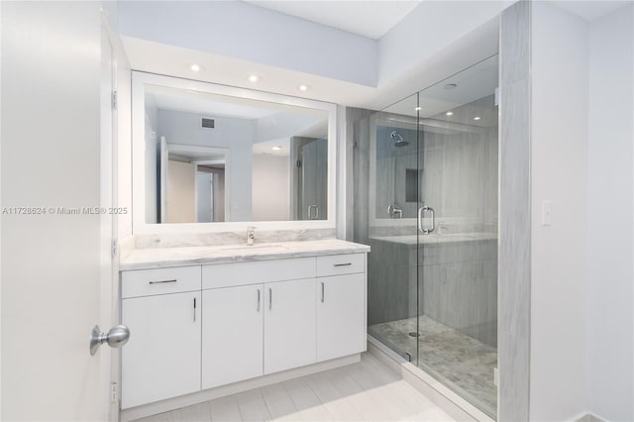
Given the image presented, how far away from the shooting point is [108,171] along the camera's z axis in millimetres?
1503

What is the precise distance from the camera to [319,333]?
225cm

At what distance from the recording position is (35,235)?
1.34 feet

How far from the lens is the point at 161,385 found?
179 cm

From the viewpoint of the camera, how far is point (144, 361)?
1747 millimetres

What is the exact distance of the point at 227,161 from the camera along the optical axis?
2.60 m

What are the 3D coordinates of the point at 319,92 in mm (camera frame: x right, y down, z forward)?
(21, -1010, 2594)

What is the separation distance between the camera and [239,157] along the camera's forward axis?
2.63 meters

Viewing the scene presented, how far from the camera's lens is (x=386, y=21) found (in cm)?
219

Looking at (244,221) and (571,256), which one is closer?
(571,256)

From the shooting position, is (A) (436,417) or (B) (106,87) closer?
(B) (106,87)

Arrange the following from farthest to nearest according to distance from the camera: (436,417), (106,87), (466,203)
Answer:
(466,203)
(436,417)
(106,87)

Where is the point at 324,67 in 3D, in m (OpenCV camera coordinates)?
(0.05, -1.06, 2.24)

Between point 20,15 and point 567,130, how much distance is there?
2069 mm

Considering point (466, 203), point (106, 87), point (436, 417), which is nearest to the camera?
point (106, 87)

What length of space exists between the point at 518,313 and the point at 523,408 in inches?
18.0

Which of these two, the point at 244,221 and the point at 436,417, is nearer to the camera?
the point at 436,417

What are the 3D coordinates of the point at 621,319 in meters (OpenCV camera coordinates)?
(1.57, 0.56, 1.57)

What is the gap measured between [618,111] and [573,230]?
25.5 inches

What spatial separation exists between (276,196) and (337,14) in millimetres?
1479

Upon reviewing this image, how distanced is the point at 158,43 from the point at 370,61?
152cm

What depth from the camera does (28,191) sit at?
39 cm

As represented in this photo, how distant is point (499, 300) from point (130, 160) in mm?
2501
